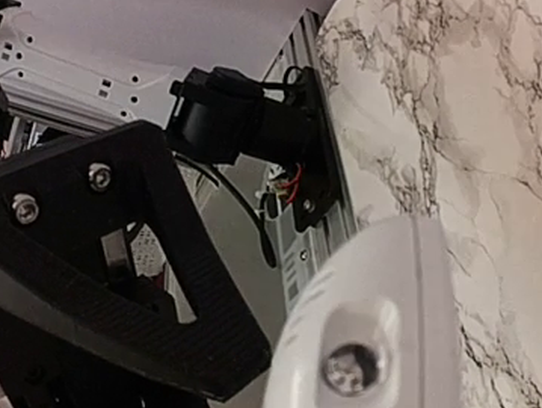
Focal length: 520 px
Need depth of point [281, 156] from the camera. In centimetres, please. 51.5 cm.
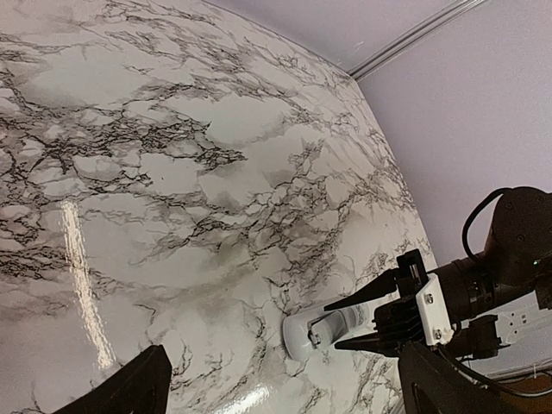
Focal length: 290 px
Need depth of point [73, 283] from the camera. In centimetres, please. 15.4 cm.
